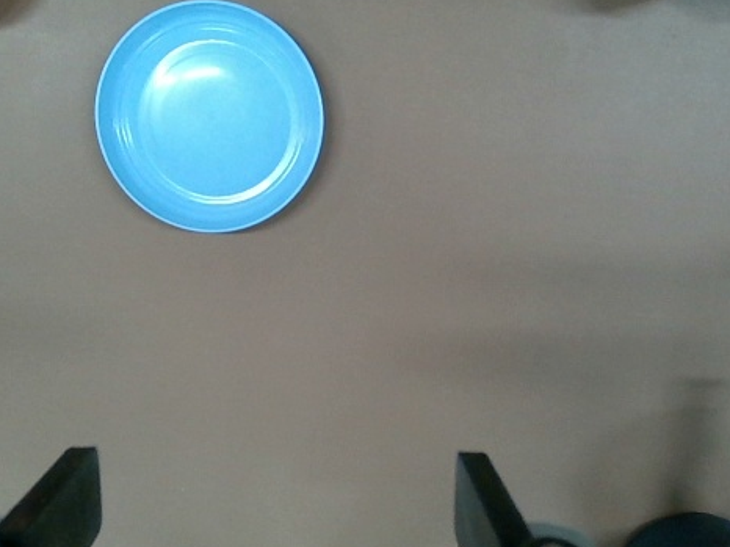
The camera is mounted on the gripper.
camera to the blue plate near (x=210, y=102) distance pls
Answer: 54.0 centimetres
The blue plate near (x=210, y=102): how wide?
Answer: 19.8 centimetres
